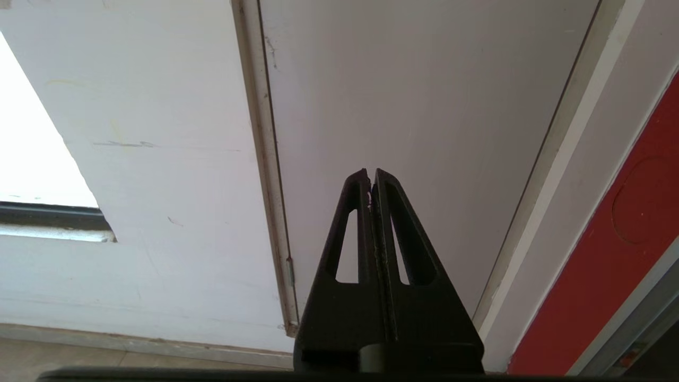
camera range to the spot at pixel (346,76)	60.7 cm
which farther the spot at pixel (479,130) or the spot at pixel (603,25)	the spot at pixel (479,130)
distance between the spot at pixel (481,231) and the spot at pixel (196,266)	73.0 cm
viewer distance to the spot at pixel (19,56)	62.1 cm
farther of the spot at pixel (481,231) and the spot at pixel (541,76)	the spot at pixel (481,231)
